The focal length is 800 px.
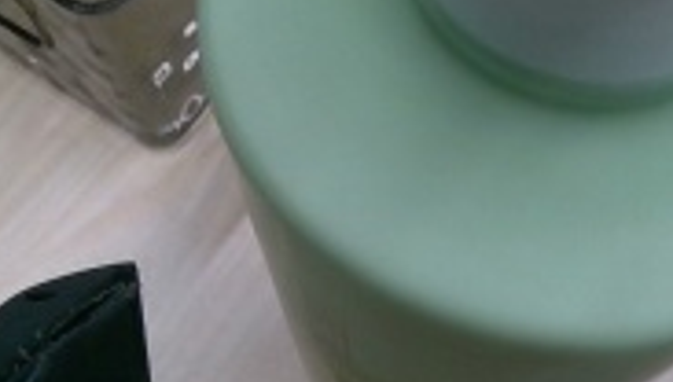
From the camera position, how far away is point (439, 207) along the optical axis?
77 mm

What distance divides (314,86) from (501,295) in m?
0.028

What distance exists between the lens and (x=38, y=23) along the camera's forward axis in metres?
0.250

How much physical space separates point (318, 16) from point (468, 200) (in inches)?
0.99

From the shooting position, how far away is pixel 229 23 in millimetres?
86

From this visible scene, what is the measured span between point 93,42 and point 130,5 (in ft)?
0.058

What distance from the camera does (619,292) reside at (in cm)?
7.2

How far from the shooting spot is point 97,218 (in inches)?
11.06

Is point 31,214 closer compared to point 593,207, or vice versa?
point 593,207

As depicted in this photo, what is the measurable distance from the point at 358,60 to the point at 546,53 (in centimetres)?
2.0

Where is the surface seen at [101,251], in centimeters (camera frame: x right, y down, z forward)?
(-7.5, 2.0, 27.6)

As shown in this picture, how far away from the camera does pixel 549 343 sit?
7.3 cm

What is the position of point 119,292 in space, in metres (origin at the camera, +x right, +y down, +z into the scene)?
(-0.023, 0.011, 0.091)

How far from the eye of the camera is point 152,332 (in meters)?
0.263

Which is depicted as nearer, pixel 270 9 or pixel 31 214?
pixel 270 9

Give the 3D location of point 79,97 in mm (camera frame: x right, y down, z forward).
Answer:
(-85, -31, 290)

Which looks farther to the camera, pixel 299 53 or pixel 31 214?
pixel 31 214

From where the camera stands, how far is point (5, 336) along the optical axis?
80mm

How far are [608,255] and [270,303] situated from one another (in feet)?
0.656

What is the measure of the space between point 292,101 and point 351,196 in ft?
0.038

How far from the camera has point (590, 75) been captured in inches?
2.90
